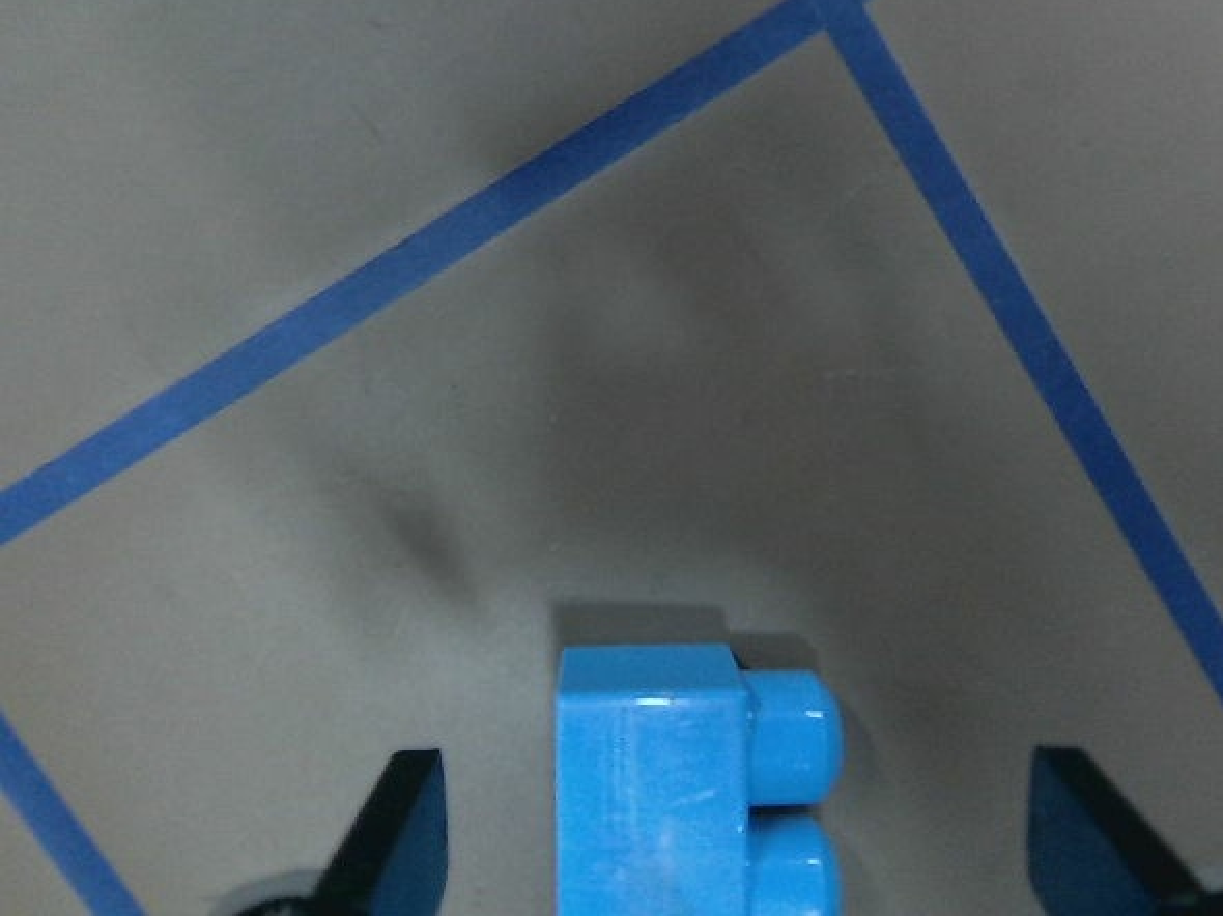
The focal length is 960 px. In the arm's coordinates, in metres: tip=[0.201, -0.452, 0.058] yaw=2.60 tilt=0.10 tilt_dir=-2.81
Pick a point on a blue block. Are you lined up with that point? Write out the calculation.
Blue block: pixel (678, 740)
Spot straight below the gripper: (726, 716)
Error right in the image ≈ -0.009 m
Error up in the image ≈ -0.004 m
Image right, in the arm's axes = (cos(yaw), sin(yaw)) = (cos(2.60), sin(2.60)) = (-0.857, 0.516)
Image up, in the arm's axes = (-sin(yaw), cos(yaw)) = (-0.516, -0.857)
Move = error right × image right + error up × image up = -0.009 × (-0.857, 0.516) + (-0.004) × (-0.516, -0.857) = (0.010, -0.001) m
Target = tip + move = (0.201, -0.452) + (0.010, -0.001) = (0.211, -0.453) m
Distance to move = √(0.010² + (-0.001)²) = 0.010 m
Lined up (within 0.02 m)? 0.010 < 0.02, so yes
